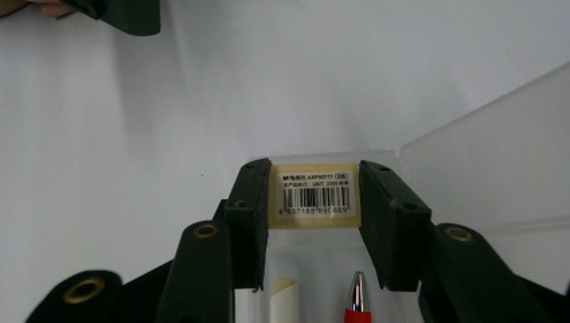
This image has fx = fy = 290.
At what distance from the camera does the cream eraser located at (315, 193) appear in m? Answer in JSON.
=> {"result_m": 0.088}
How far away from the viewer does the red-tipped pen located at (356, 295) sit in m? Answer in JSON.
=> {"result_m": 0.129}
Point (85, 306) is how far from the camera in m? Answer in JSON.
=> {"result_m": 0.052}
